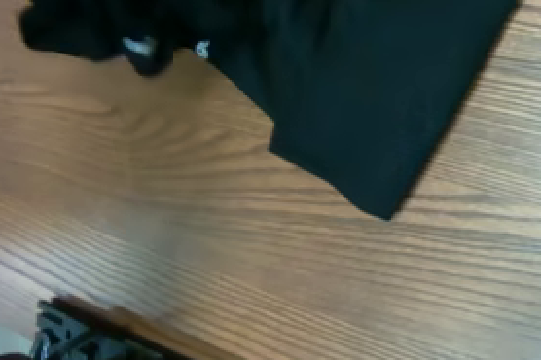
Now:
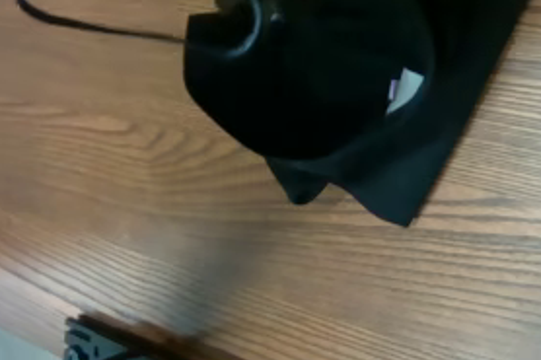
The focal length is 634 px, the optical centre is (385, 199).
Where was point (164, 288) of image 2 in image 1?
[140, 274]
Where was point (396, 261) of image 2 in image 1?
[375, 254]
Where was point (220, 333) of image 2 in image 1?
[196, 321]
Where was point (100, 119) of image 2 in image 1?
[80, 100]
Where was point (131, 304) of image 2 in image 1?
[106, 289]
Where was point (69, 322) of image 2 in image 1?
[41, 304]
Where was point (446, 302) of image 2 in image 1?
[425, 297]
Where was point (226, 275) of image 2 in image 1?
[204, 262]
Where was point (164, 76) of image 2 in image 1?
hidden
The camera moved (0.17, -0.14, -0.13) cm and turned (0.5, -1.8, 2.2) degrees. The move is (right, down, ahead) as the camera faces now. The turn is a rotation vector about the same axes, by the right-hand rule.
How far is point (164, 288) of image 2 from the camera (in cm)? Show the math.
In image 1: (140, 274)
Lens distortion: small
With the camera's turn undone = (140, 274) rotated by (-0.5, 1.8, -2.2) degrees = (165, 288)
Disparity in x = 165 − 164 = 1 px, too small to triangulate
Estimated depth ≈ 58.8 cm
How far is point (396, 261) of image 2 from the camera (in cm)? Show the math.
In image 1: (375, 254)
Lens distortion: small
With the camera's turn undone = (375, 254) rotated by (-0.5, 1.8, -2.2) degrees = (397, 260)
Disparity in x = 397 − 396 = 1 px, too small to triangulate
Estimated depth ≈ 46.7 cm
